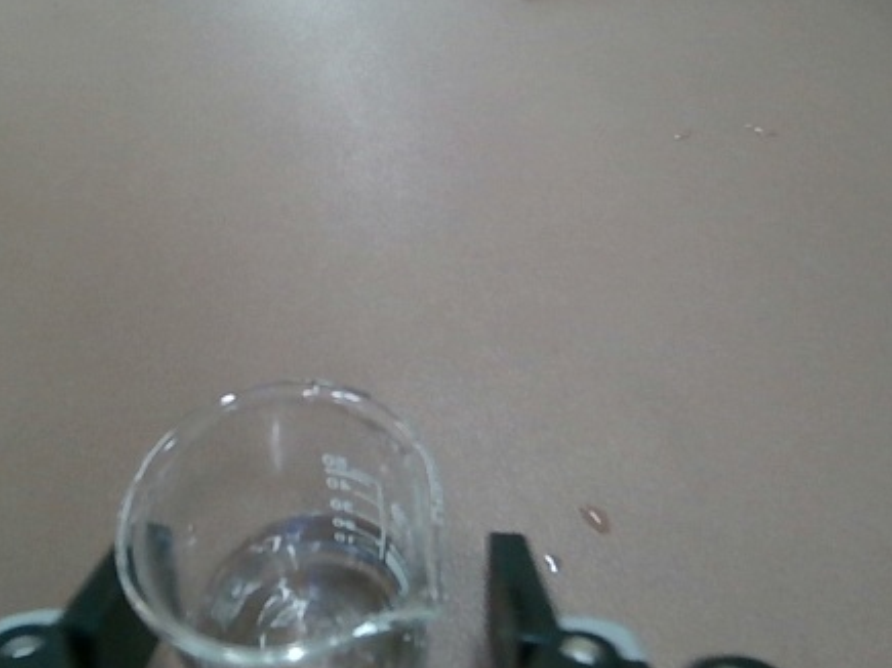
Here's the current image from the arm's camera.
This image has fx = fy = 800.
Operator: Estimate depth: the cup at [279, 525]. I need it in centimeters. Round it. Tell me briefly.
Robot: Around 15 cm.
